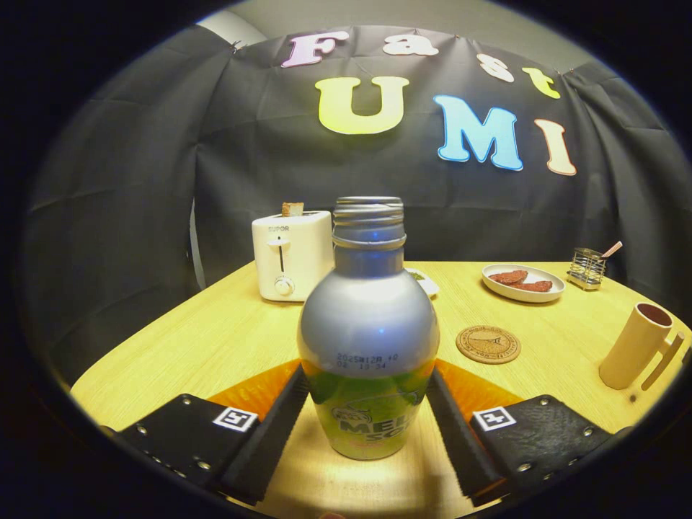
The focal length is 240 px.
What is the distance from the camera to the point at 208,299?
1.475ft

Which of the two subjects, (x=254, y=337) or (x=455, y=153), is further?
(x=455, y=153)

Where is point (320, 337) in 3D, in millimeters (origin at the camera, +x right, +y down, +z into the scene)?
(-11, 36, 91)

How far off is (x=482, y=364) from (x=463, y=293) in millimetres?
238

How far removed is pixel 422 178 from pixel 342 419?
70.6cm

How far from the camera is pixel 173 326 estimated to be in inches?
12.96

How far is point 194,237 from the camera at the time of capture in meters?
0.783

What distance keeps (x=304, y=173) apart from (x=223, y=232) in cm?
36.9

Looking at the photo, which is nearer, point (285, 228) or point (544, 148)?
point (285, 228)

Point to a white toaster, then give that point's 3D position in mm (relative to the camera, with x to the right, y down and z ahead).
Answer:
[291, 256], at (-90, -7, 384)

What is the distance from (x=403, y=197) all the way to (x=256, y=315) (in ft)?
1.765

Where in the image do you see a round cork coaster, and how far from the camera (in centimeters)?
[488, 344], 25.4 centimeters

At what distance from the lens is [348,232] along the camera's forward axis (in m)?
0.093

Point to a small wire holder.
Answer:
(586, 269)

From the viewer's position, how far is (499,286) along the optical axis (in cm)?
39.4

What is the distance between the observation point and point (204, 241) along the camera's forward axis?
2.539 feet

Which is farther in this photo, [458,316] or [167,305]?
[167,305]

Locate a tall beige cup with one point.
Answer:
(639, 345)

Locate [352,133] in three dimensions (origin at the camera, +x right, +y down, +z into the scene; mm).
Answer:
(11, -446, 634)

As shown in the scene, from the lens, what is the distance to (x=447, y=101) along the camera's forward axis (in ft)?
1.884

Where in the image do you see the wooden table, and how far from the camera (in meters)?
(202, 345), 0.287 meters

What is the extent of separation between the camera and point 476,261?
2.262ft

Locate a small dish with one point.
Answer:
(424, 280)
